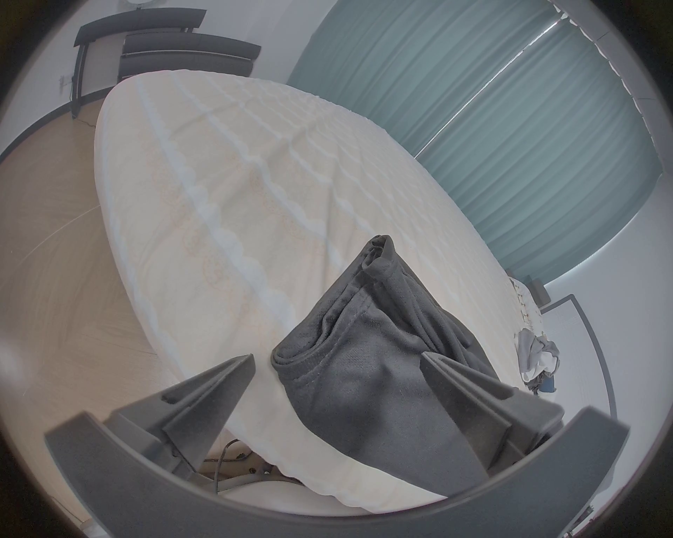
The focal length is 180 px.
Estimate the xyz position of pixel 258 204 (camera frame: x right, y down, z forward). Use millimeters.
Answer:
(-67, -57, 149)

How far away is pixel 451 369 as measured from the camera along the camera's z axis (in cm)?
7.0

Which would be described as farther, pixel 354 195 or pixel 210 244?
pixel 354 195

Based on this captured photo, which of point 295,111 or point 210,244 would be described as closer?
point 210,244

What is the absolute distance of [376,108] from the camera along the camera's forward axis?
4.048 feet

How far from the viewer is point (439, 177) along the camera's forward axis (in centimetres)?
129.0

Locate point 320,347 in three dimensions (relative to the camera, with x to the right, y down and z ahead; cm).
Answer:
(-0.9, 4.8, 10.6)

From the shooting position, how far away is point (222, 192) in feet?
0.44

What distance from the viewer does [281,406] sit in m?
0.09

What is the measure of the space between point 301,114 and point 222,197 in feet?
1.19

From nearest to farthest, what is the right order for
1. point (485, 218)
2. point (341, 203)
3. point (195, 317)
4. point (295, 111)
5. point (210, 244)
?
point (195, 317) < point (210, 244) < point (341, 203) < point (295, 111) < point (485, 218)

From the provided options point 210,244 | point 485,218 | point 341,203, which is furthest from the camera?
point 485,218

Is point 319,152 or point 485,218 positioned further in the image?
point 485,218

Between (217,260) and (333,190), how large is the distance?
169 mm

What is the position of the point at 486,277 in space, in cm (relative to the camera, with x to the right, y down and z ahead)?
(52.1, 3.1, 51.6)

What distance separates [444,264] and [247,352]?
0.35m

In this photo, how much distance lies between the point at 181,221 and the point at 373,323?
0.528 feet

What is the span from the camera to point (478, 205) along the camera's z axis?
1.22m

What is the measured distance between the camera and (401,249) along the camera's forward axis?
245 mm

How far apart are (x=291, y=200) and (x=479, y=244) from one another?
102.0cm

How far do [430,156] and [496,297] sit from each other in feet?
4.23

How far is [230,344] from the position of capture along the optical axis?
0.296 feet

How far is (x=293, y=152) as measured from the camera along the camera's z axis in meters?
0.23
